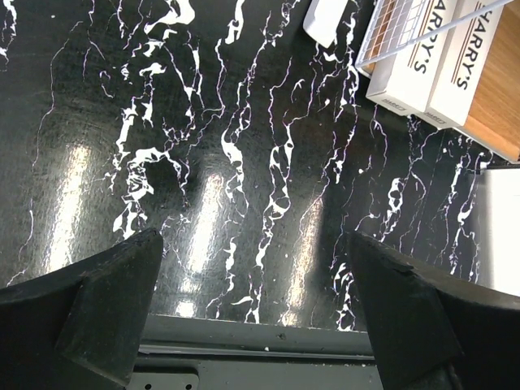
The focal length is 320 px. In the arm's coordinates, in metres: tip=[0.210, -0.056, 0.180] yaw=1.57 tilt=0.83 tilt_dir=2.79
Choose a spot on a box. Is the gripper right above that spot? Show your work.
Box: pixel (468, 41)
Where the gripper would land: (197, 200)
Gap right in the image ≈ 0.290 m
Gap up in the image ≈ 0.174 m
Image right, in the arm's axes = (cos(yaw), sin(yaw)) = (cos(1.57), sin(1.57)) = (0.001, 1.000)
Image up, in the arm's axes = (-sin(yaw), cos(yaw)) = (-1.000, 0.001)
Move = gap right × image right + gap up × image up = 0.290 × (0.001, 1.000) + 0.174 × (-1.000, 0.001) = (-0.174, 0.290) m
New position = tip + move = (0.210, -0.056) + (-0.174, 0.290) = (0.036, 0.234) m
Length of the move = √((-0.174)² + 0.290²) = 0.338 m
Lined up (within 0.02 m)? 0.338 ≥ 0.02, so no
